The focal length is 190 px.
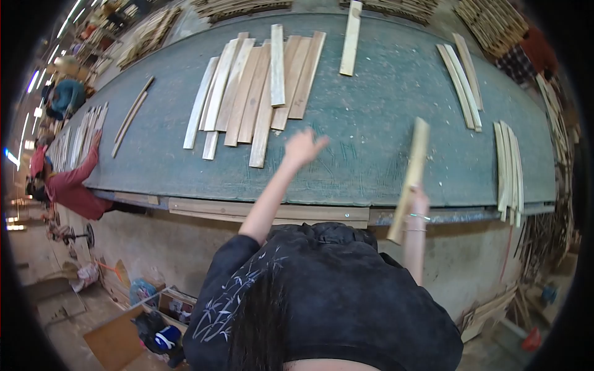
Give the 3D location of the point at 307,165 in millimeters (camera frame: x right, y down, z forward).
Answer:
(32, -65, 570)

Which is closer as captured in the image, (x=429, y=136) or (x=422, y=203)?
(x=422, y=203)

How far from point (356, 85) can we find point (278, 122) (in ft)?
0.990

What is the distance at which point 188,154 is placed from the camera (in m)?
0.619

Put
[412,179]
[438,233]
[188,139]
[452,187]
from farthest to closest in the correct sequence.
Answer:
[438,233]
[188,139]
[452,187]
[412,179]

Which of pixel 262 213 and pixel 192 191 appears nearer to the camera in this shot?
pixel 262 213

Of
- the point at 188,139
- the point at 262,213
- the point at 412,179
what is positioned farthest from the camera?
the point at 188,139

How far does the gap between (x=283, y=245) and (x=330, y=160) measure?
1.207ft

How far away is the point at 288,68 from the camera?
0.578m

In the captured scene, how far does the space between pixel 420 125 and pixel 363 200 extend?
1.073 ft

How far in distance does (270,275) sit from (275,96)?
0.530 metres

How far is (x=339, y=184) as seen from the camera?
1.791 feet

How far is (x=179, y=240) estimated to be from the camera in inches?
55.14

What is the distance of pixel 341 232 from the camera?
416 millimetres

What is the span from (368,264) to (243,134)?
521mm

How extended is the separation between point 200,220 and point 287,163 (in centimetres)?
134.8

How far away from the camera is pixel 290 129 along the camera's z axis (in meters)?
0.582

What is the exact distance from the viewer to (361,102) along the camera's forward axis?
56.2 centimetres

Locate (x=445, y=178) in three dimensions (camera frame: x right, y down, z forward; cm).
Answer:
(51.6, -2.9, 51.4)

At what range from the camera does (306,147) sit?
16.01 inches

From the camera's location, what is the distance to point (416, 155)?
1.538 feet

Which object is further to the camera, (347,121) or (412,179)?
(347,121)

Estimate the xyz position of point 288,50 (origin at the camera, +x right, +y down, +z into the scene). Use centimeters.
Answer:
(-3.3, -51.4, 57.7)
